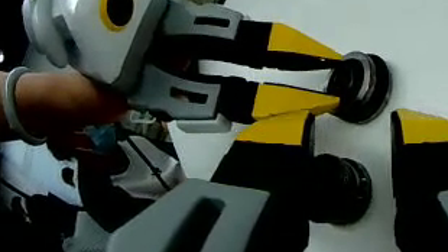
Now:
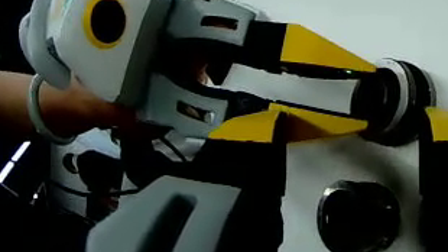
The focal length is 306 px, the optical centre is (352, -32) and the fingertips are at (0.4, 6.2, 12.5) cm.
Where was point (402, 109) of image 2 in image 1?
[364, 89]
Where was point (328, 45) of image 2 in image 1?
[306, 39]
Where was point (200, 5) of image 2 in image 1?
[192, 8]
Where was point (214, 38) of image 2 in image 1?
[207, 34]
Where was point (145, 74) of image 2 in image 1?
[141, 63]
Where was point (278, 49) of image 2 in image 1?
[265, 42]
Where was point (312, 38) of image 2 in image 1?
[294, 33]
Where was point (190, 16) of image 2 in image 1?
[183, 16]
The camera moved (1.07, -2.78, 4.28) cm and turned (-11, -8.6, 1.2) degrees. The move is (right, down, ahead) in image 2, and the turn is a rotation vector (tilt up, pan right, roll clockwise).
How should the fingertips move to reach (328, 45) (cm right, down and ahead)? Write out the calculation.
Same point in image 1: (306, 39)
Lens distortion: small
Corrected for the turn = (306, 39) rotated by (11, 8.6, -1.2) degrees = (354, -21)
Shift in y = -21 - 45 = -66 px
Pixels from centre = -21 - (-32) = 11 px
Depth = (focal length × move down - pixels from centre × move ahead) / shift = (306 × (-2.78) - 11 × 4.28) / (-66) = (-850.68 - 47.08) / (-66) = -897.76 / (-66) = 13.6 cm
Right of the camera = (x - centre x) × depth / focal length = (328 - 352) × 13.6 / 306 = -1.1 cm
Down from the camera = (y - centre y) × depth / focal length = (45 - (-32)) × 13.6 / 306 = 3.4 cm
From the fingertips = (right, down, depth) - fingertips = (-1.1, 3.4, 13.6) - (0.4, 6.2, 12.5) = (-1.5, -2.8, 1.1) cm
Would closing now pinch that exact spot? no
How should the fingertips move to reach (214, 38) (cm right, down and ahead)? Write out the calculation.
Same point in image 1: (207, 34)
Lens distortion: significant, but it mostly cancels in the depth
Corrected for the turn = (207, 34) rotated by (11, 8.6, -1.2) degrees = (263, -25)
Shift in y = -25 - 38 = -63 px
Pixels from centre = -25 - (-32) = 7 px
Depth = (focal length × move down - pixels from centre × move ahead) / shift = (306 × (-2.78) - 7 × 4.28) / (-63) = (-850.68 - 29.96) / (-63) = -880.64 / (-63) = 14.0 cm
Right of the camera ≈ -6.9 cm
Down from the camera ≈ 3.5 cm
From the fingertips = (right, down, depth) - fingertips = (-6.9, 3.5, 14.0) - (0.4, 6.2, 12.5) = (-7.3, -2.7, 1.5) cm
Would closing now pinch that exact spot? no
